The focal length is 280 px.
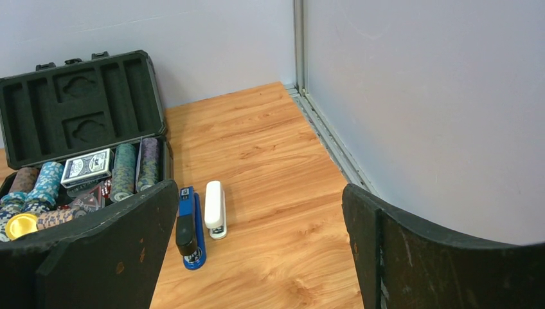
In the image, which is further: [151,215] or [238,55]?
[238,55]

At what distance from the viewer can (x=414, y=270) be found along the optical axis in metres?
0.075

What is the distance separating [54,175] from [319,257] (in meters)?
0.540

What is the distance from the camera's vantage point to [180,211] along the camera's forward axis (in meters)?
0.461

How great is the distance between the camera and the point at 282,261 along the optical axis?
0.432 m

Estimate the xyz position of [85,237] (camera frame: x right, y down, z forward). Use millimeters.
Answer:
(-51, 23, 76)

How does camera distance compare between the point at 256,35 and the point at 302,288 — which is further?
the point at 256,35

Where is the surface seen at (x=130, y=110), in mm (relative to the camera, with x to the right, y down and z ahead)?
(-320, -97, 630)

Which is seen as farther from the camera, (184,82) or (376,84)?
(184,82)

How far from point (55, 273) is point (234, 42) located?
0.737 meters

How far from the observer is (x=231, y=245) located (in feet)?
1.511

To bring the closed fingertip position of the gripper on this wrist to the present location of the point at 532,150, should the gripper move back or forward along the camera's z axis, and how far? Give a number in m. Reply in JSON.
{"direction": "forward", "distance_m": 0.103}

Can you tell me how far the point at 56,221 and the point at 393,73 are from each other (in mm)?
605

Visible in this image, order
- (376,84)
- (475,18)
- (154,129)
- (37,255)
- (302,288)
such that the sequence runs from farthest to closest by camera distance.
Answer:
(154,129) > (376,84) > (302,288) > (475,18) > (37,255)

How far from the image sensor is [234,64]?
2.518 feet

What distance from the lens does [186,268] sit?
0.438 meters

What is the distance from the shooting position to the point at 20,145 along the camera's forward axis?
595 mm

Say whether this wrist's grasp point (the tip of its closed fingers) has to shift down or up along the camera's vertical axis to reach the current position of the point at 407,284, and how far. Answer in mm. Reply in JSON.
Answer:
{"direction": "down", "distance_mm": 20}

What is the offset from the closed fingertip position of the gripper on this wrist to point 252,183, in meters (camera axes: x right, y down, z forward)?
(-0.028, 0.042, 0.405)

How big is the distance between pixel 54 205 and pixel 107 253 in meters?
0.567

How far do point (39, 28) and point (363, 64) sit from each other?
68.8 centimetres

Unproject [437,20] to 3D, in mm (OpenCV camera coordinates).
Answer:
(195, -153, 316)

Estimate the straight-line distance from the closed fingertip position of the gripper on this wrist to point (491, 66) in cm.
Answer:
27.5

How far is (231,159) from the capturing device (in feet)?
2.003

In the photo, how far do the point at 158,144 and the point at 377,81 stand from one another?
0.452 meters

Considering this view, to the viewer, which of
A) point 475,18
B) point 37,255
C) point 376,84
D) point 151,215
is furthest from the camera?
point 376,84

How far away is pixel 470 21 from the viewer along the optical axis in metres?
0.279
